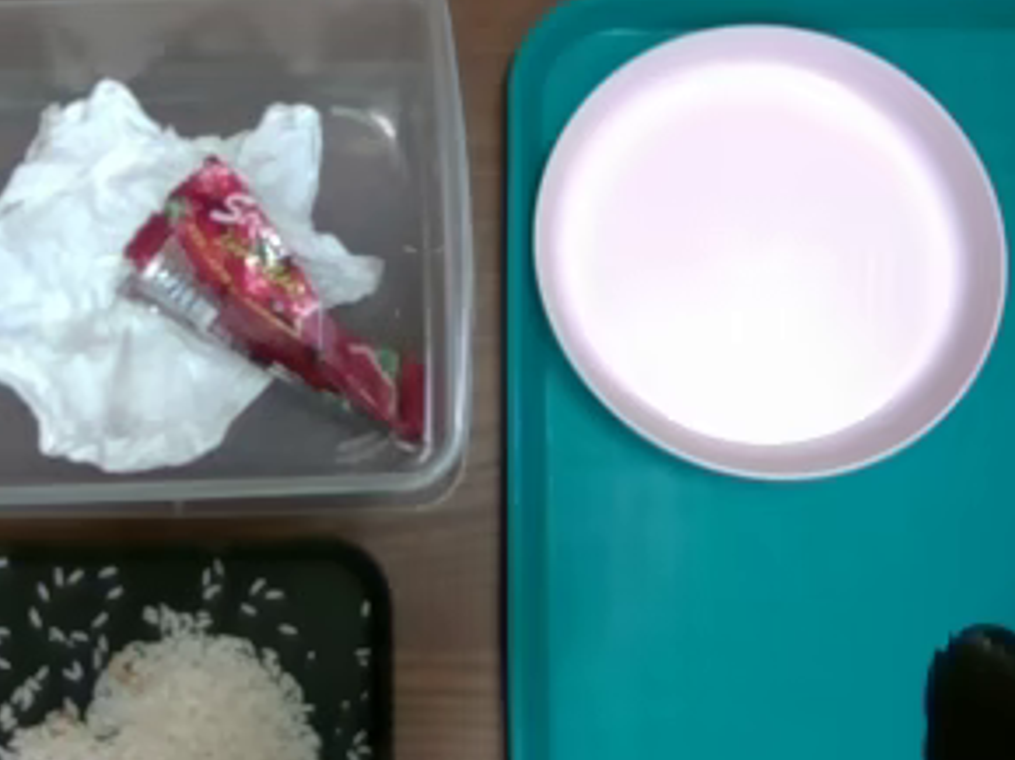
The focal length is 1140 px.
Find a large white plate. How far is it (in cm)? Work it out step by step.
Position in the image: (775, 264)
Edges: (537, 253), (1006, 253)
Apparent span = 1006 - 537 = 469 px
Actual span ≈ 18.8 cm
Depth = focal length * actual span / apparent span = 1140 * 18.8 / 469 = 45.7 cm
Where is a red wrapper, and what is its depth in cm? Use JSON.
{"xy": [222, 278], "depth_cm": 42.7}
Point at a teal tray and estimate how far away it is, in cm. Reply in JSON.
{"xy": [733, 611], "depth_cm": 44.4}
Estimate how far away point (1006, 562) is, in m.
0.444
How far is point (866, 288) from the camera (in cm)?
46.7
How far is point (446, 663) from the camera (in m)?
0.445
